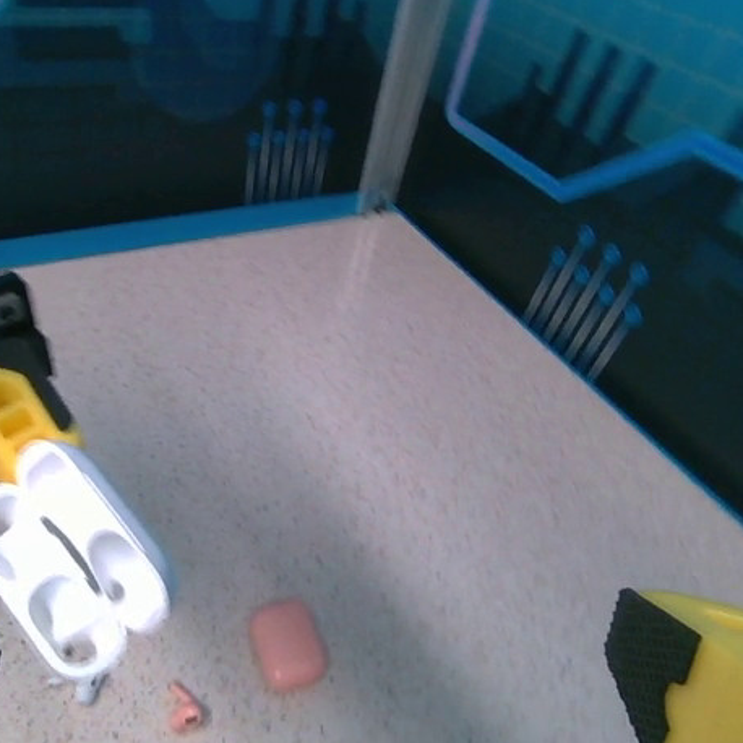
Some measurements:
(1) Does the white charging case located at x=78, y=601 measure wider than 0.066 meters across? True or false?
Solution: False
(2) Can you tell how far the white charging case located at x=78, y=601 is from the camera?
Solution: Estimated at 0.171 meters.
